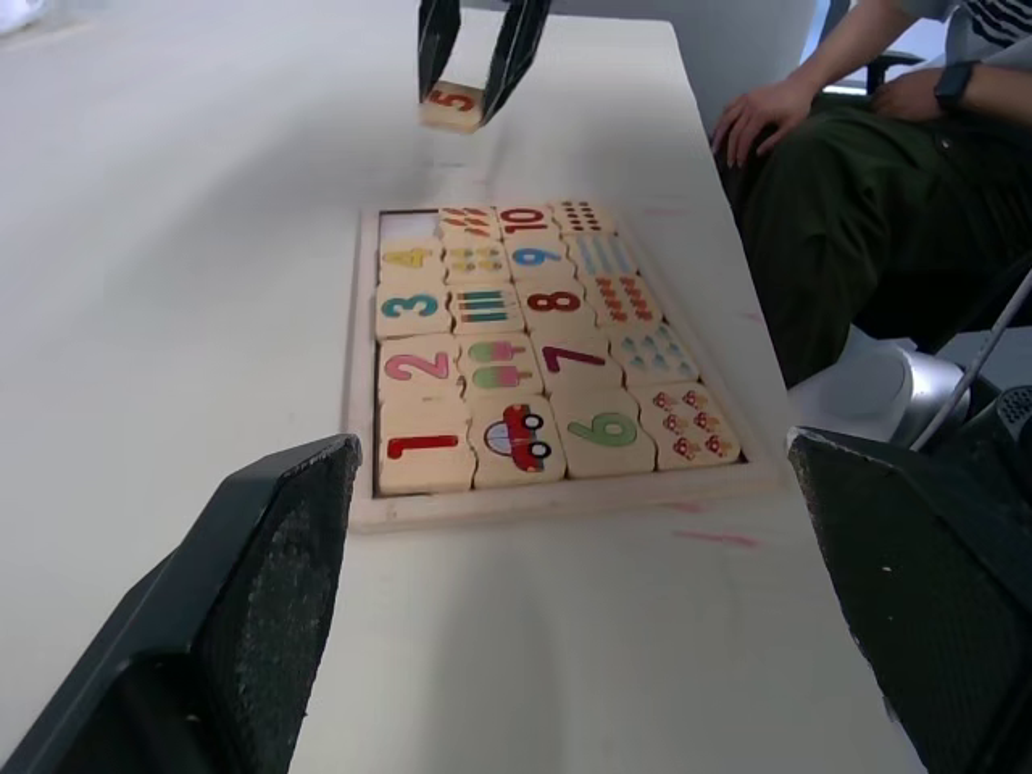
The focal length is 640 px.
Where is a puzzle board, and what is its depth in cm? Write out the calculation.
Location: (532, 378)
Opposite edges: (349, 373), (701, 344)
Size in the image = √((701 − 349)² + (373 − 344)²) = 353 px
True size ≈ 13.1 cm
Distance from the camera = focal length × true size / size in the image = 640 × 13.1 / 353 = 23.8 cm
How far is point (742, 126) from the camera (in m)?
1.001
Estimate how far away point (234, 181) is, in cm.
34.3
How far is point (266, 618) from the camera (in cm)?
6.6
